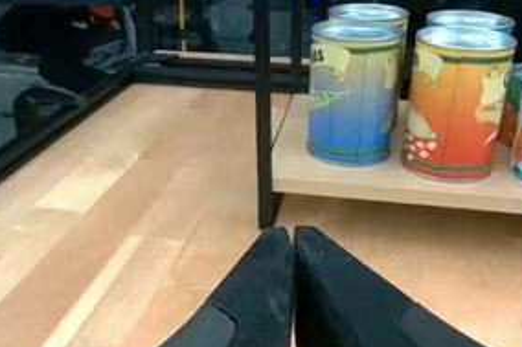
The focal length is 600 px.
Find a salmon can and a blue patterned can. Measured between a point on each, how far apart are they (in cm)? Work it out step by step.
Salmon can: at (460, 55), depth ≈ 40.4 cm
Blue patterned can: at (355, 46), depth ≈ 42.1 cm
Offset across the image ≈ 6.9 cm
Depth offset = 42.1 - 40.4 = 1.7 cm
Distance = √(offset across the image² + depth offset²) = √(6.9² + 1.7²) = 7.1 cm
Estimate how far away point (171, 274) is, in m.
0.409
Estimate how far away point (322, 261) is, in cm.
8.9
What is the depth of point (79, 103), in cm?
67.7
